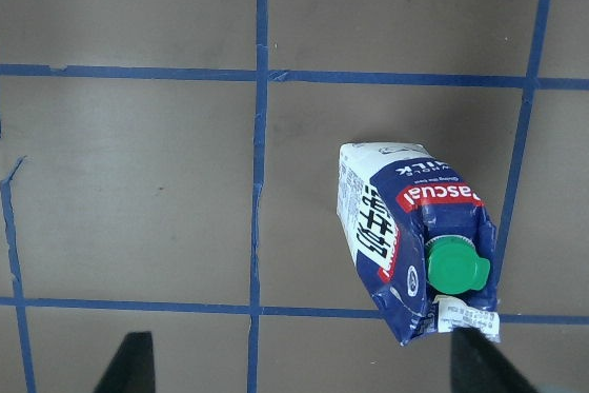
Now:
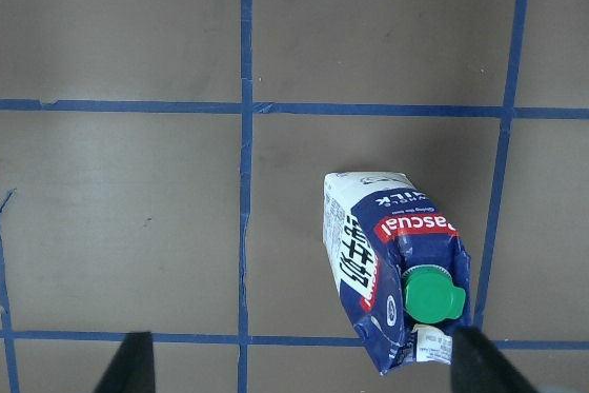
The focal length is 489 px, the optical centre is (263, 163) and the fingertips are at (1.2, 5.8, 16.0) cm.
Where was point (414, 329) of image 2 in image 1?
[436, 300]
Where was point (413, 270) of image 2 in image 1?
[437, 240]
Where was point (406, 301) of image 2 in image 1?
[429, 271]
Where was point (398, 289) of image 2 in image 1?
[421, 259]
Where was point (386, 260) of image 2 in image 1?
[409, 230]
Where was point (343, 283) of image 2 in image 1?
[360, 254]
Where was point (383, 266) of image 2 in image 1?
[405, 235]
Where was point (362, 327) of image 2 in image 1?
[380, 297]
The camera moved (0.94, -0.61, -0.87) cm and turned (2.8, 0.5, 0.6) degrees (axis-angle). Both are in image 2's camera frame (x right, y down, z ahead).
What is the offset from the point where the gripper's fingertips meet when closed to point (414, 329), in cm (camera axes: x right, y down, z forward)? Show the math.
Same point in image 1: (436, 300)
Lens distortion: small
Corrected for the turn = (436, 300) rotated by (-2.8, -0.5, -0.6) degrees = (435, 324)
Disparity in x = 435 - 414 = 21 px
Pixels from centre = 435 - 263 = 172 px
Depth = (focal length × move right - pixels from centre × move ahead) / disparity = (489 × 0.94 - 172 × (-0.87)) / 21 = (459.66 - (-149.64)) / 21 = 609.3 / 21 = 29.0 cm
Right of the camera = (x - centre x) × depth / focal length = (414 - 263) × 29.0 / 489 = 9.0 cm
Down from the camera = (y - centre y) × depth / focal length = (329 - 163) × 29.0 / 489 = 9.8 cm
Offset = (right, down, depth) - fingertips = (9.0, 9.8, 29.0) - (1.2, 5.8, 16.0) = (7.8, 4.0, 13.0) cm
Between the fingers? no
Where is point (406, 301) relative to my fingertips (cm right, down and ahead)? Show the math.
Same point in image 1: (429, 271)
Lens distortion: small
Corrected for the turn = (429, 271) rotated by (-2.8, -0.5, -0.6) degrees = (427, 294)
Disparity in x = 427 - 406 = 21 px
Pixels from centre = 427 - 263 = 164 px
Depth = (focal length × move right - pixels from centre × move ahead) / disparity = (489 × 0.94 - 164 × (-0.87)) / 21 = (459.66 - (-142.68)) / 21 = 602.34 / 21 = 28.7 cm
Right of the camera = (x - centre x) × depth / focal length = (406 - 263) × 28.7 / 489 = 8.4 cm
Down from the camera = (y - centre y) × depth / focal length = (301 - 163) × 28.7 / 489 = 8.1 cm
Offset = (right, down, depth) - fingertips = (8.4, 8.1, 28.7) - (1.2, 5.8, 16.0) = (7.2, 2.3, 12.7) cm
Between the fingers? no
